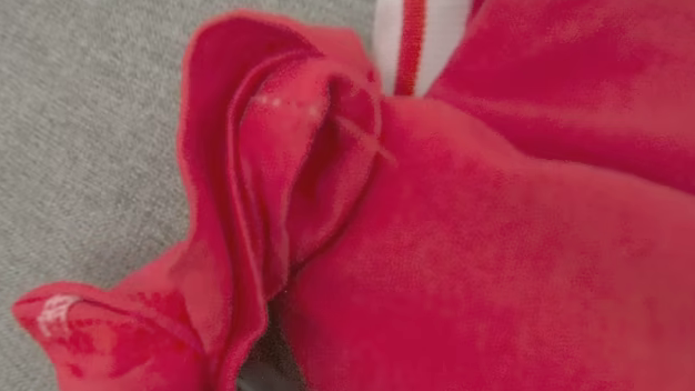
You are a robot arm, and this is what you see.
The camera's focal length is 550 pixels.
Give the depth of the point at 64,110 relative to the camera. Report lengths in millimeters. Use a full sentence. By my estimate, the point at 64,110 is 113 mm from the camera.
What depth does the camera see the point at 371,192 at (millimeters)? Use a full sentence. The range from the camera to the point at 371,192 is 84 mm.
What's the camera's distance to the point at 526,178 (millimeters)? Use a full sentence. In camera coordinates, the point at 526,178 has a depth of 83 mm.
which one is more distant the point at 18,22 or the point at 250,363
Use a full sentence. Of the point at 18,22 and the point at 250,363, the one farther from the camera is the point at 18,22.
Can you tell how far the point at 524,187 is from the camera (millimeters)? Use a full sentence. The camera sees the point at 524,187 at a depth of 83 mm.
